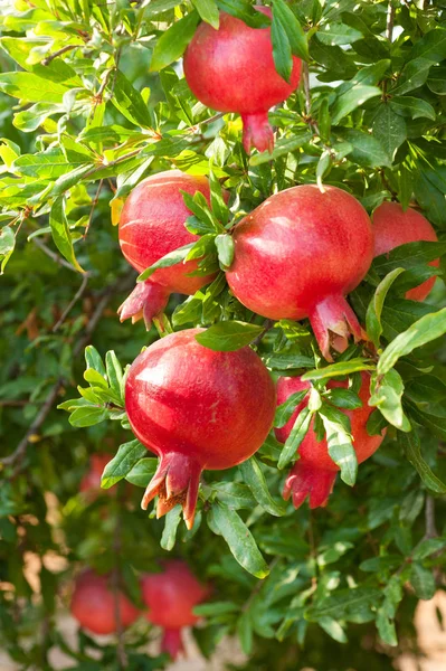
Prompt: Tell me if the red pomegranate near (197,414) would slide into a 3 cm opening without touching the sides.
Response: no

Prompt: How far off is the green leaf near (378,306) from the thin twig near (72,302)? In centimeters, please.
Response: approximately 43.1 cm

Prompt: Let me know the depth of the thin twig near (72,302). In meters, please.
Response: approximately 1.102 m

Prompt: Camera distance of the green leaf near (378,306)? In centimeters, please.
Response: approximately 72.7 cm

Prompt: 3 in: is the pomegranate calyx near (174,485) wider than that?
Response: no

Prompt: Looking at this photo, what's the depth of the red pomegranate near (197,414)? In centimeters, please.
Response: approximately 73.3 cm

